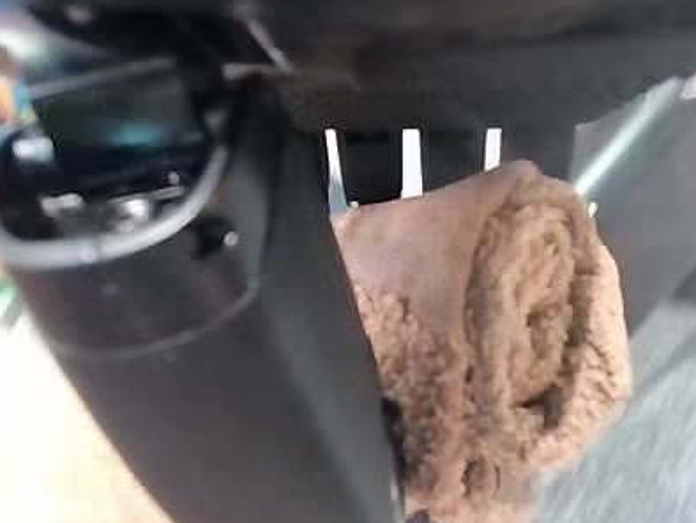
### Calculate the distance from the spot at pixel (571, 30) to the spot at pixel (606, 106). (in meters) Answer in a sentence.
Measured in 3D, the distance from the spot at pixel (571, 30) to the spot at pixel (606, 106) is 0.021 m.

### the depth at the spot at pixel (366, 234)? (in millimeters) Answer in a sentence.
Relative to the camera, the spot at pixel (366, 234) sits at a depth of 100 mm.

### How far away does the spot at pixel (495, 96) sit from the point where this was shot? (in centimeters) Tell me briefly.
The depth of the spot at pixel (495, 96) is 6.5 cm.

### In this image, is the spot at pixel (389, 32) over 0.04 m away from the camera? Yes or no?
Yes

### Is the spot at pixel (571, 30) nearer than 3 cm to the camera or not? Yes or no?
No

